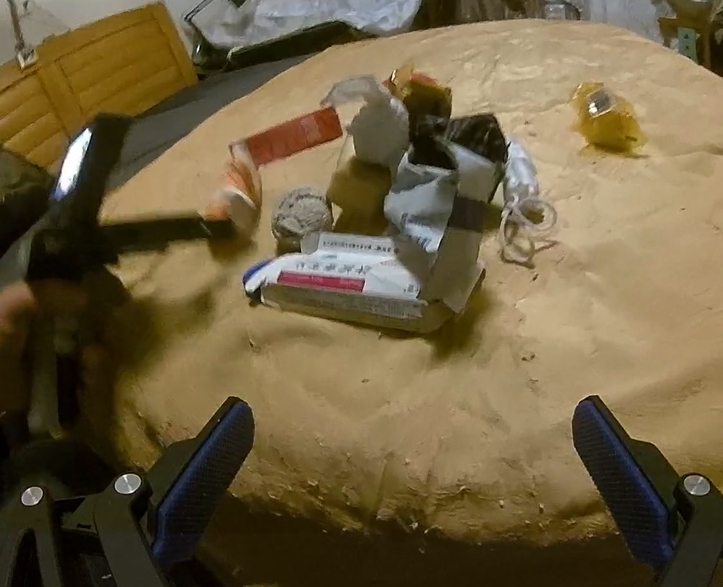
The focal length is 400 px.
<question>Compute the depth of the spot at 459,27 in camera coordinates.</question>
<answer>About 108.0 centimetres</answer>
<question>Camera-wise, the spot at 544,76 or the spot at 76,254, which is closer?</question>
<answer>The spot at 76,254</answer>
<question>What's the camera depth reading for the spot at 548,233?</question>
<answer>About 22.8 centimetres</answer>
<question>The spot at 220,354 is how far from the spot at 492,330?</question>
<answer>About 16.0 centimetres</answer>
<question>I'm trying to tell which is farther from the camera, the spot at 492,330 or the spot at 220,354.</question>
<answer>The spot at 220,354</answer>
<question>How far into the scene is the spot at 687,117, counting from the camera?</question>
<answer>About 30.6 centimetres</answer>
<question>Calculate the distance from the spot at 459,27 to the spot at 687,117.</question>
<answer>About 103.7 centimetres</answer>
